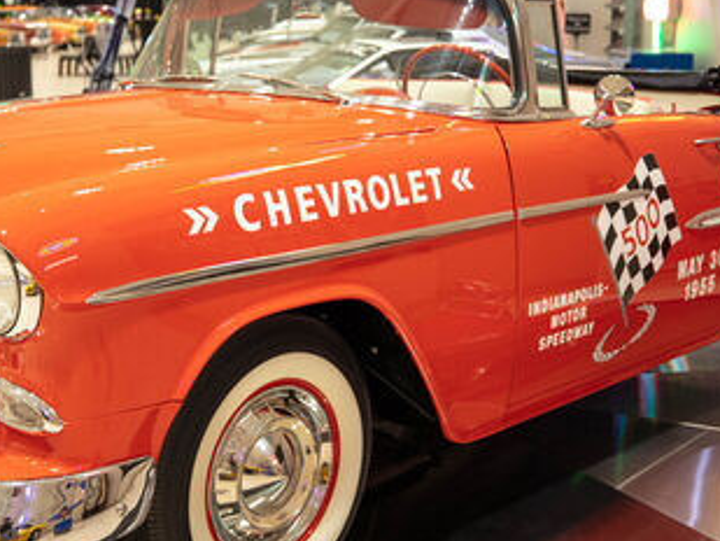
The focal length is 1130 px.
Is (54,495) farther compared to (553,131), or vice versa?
(553,131)

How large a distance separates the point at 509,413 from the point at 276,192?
99 cm

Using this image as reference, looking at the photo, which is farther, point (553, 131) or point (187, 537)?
point (553, 131)

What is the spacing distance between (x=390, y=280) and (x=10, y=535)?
0.99m

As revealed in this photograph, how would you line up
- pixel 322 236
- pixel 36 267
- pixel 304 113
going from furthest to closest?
pixel 304 113
pixel 322 236
pixel 36 267

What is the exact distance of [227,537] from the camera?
7.98 ft

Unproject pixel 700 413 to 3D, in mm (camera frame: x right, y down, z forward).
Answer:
(1164, 493, 3963)

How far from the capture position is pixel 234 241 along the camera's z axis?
2229 millimetres

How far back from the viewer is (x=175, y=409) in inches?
85.8

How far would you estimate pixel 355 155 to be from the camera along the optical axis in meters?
2.54

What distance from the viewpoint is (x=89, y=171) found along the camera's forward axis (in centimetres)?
226

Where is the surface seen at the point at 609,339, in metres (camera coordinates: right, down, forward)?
(0.70, 0.19, 3.23)

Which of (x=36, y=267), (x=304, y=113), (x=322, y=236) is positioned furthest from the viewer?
(x=304, y=113)

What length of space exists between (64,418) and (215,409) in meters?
0.34

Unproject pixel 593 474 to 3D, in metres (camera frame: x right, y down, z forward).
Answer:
(0.69, 0.61, 3.41)

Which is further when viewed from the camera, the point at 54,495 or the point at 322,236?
the point at 322,236

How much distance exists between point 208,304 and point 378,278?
1.53 ft

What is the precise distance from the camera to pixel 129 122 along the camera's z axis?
2852mm

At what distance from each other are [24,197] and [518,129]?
54.0 inches

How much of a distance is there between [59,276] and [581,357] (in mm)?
1635

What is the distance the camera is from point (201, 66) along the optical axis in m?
3.52

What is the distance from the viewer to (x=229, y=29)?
3.48m

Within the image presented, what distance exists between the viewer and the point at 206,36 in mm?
3541
